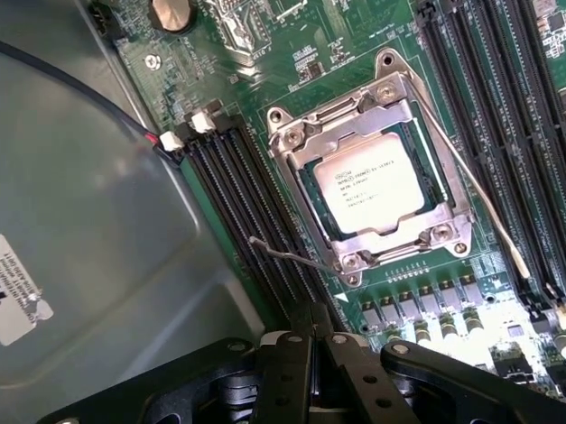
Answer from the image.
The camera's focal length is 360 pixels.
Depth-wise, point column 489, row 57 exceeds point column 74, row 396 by 3 cm.
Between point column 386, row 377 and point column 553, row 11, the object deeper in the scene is point column 553, row 11.
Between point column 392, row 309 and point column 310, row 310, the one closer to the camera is point column 310, row 310.
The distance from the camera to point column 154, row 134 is 18 cm.
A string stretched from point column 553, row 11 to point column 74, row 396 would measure 22 cm.
